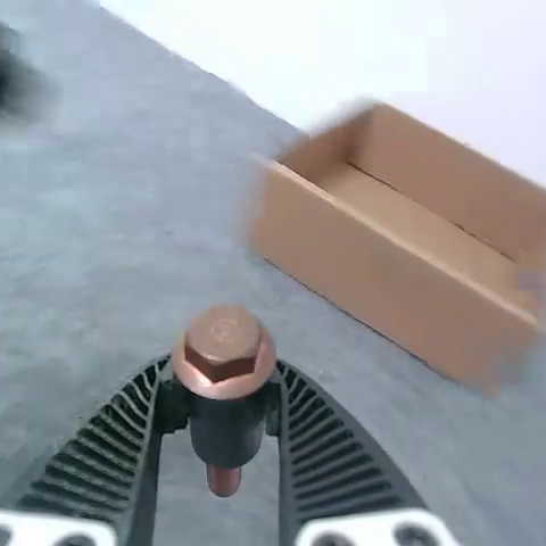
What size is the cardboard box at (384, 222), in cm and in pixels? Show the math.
Real span ≈ 19.2 cm
Endpoints: (273, 162), (545, 309)
Span in the image = √((545 − 273)² + (309 − 162)²) = 309 px
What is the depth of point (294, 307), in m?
0.34
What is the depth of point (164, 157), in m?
0.41
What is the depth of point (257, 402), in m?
0.11
